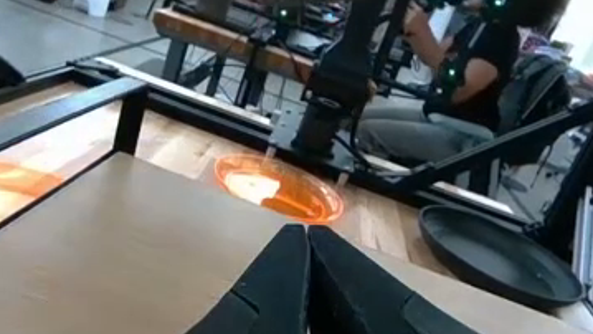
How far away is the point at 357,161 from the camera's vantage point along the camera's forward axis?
776mm

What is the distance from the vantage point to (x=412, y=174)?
0.786 m

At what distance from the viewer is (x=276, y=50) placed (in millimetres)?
1593

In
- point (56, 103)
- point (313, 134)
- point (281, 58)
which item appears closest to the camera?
point (56, 103)

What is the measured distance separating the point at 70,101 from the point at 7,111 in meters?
0.165

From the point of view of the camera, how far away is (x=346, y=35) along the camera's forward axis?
70.2 centimetres

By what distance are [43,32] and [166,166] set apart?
3.313 metres

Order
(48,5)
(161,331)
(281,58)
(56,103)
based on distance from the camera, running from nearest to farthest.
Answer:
1. (161,331)
2. (56,103)
3. (281,58)
4. (48,5)

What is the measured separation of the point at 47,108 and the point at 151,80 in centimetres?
39.8

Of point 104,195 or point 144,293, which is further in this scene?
point 104,195

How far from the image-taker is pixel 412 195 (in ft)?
2.576

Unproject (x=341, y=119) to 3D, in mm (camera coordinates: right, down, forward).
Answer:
(59, -64, 728)

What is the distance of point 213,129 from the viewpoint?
740 mm

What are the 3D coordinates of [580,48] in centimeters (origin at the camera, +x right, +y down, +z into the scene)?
(193.6, -81.0, 374.9)

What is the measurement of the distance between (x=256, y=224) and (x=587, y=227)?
462mm

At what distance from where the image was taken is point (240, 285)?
0.246 ft

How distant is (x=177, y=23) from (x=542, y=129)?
1134mm

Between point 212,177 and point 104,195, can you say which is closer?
point 104,195

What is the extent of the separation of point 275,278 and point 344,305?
0.011m

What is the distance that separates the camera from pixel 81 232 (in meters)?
0.434

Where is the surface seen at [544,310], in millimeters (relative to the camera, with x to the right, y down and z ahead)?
(271, 157, 607)

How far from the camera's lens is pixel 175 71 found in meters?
1.765

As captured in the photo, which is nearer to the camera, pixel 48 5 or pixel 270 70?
pixel 270 70
